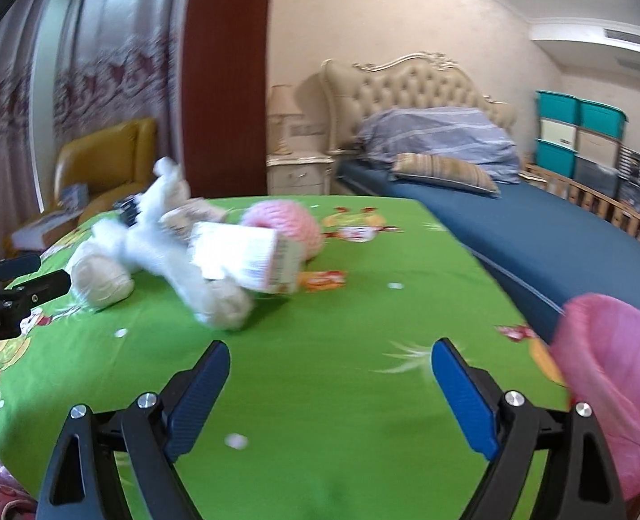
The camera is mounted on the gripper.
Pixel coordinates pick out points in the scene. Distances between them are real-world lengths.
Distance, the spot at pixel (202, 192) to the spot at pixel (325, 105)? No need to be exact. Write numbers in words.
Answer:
one hundred forty-five centimetres
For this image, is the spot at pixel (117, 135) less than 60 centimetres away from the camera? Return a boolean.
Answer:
false
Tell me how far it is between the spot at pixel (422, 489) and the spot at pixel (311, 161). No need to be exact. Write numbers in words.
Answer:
one hundred seventy-four centimetres
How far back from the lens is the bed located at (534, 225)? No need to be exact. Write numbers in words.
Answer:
eighty-four centimetres
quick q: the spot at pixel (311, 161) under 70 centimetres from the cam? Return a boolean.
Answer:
false
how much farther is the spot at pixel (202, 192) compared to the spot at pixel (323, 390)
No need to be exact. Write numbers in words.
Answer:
sixty-four centimetres
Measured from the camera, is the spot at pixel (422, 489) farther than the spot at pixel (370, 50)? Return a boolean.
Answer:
false
